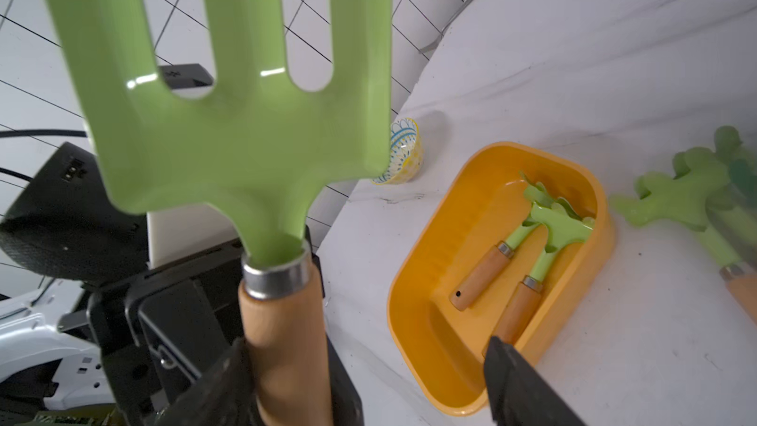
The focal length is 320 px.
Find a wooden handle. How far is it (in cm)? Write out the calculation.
Location: (281, 324)
Opposite edges: (253, 372), (327, 362)
Size in the image = √((327 - 253)² + (372 - 362)²) = 75 px
Actual size ≈ 2.0 cm
Depth = focal length × actual size / size in the image = 320 × 2.0 / 75 = 8.5 cm
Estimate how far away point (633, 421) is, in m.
0.238
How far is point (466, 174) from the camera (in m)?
0.402
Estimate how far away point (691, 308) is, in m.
0.239
